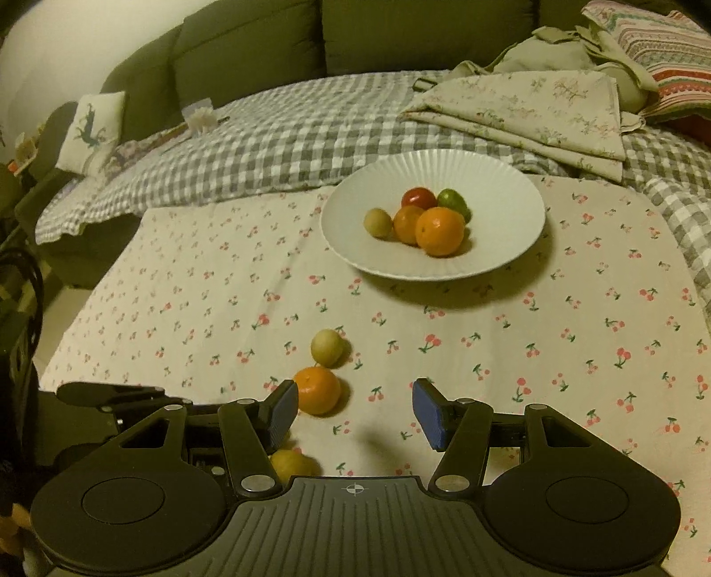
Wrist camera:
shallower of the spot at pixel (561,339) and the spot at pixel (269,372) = spot at pixel (561,339)
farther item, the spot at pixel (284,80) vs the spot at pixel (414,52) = spot at pixel (284,80)
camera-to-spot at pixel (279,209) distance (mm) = 406
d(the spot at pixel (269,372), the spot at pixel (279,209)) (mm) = 234
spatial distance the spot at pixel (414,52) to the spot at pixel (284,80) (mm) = 374
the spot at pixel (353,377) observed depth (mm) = 238
